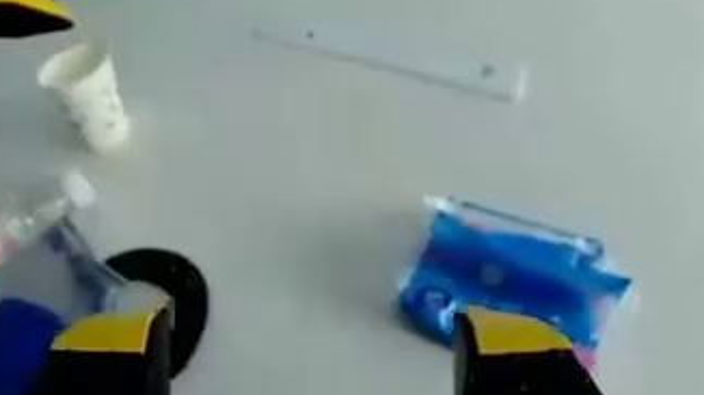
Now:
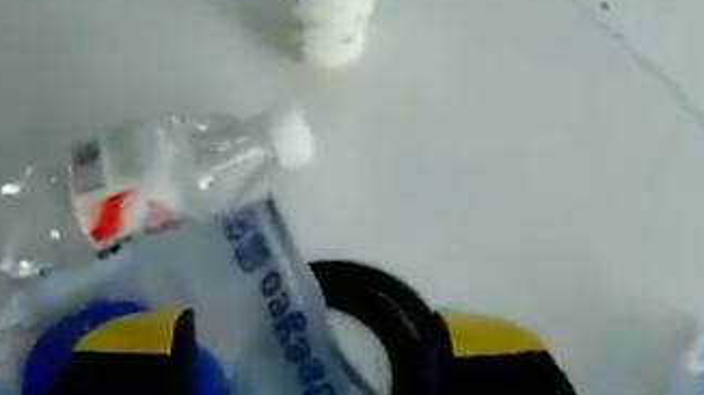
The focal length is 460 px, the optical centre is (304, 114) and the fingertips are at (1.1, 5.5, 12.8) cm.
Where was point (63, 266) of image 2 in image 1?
out of view
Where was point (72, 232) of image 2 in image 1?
out of view
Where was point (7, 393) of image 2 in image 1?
out of view
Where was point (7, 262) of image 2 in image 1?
out of view
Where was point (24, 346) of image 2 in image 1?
out of view
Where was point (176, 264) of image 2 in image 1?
[24, 271]
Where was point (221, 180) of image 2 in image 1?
[40, 217]
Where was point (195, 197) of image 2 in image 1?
[27, 229]
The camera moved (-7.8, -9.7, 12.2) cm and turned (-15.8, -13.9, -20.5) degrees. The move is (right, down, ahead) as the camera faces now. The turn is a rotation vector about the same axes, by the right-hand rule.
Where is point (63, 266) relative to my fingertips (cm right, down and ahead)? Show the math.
Match in image 1: out of view, so can't triangulate
Depth by eye ≈ 18.8 cm
Right of the camera ≈ -11.5 cm
Down from the camera ≈ 7.2 cm
From the fingertips = (right, down, depth) − fingertips = (-11.5, 7.2, 18.8) − (1.1, 5.5, 12.8) = (-12.6, 1.7, 6.0) cm
Would the fingertips close on that exact spot? no
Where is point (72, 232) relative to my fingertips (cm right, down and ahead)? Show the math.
Match in image 1: out of view, so can't triangulate
Depth by eye ≈ 18.4 cm
Right of the camera ≈ -10.5 cm
Down from the camera ≈ 5.3 cm
From the fingertips = (right, down, depth) − fingertips = (-10.5, 5.3, 18.4) − (1.1, 5.5, 12.8) = (-11.6, -0.2, 5.6) cm
Would the fingertips close on that exact spot? no
